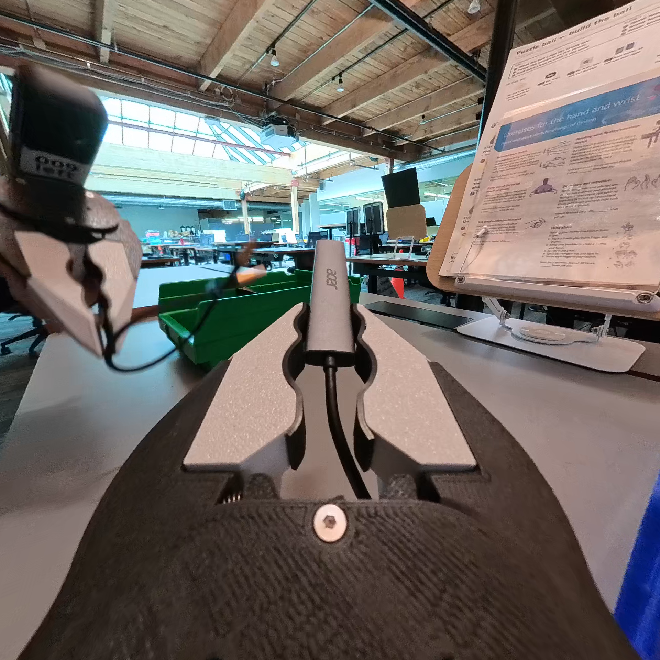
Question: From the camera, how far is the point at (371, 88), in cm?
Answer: Roughly 482.7 centimetres from the viewpoint.

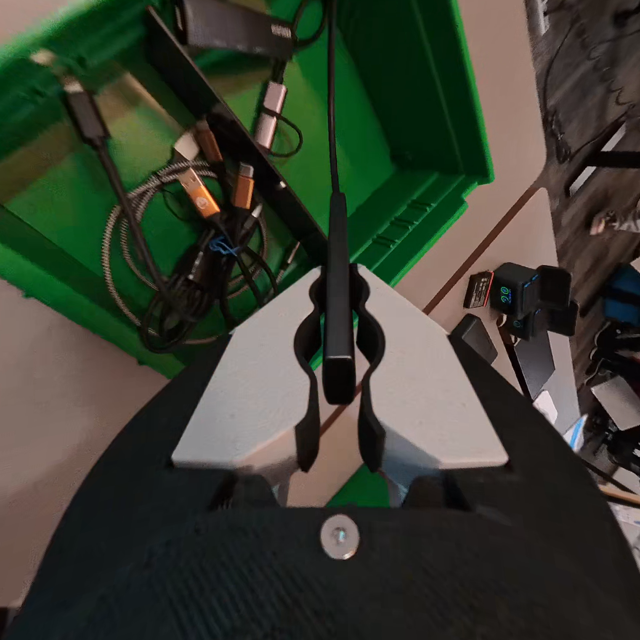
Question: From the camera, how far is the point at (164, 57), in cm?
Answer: Roughly 18.2 centimetres from the viewpoint.

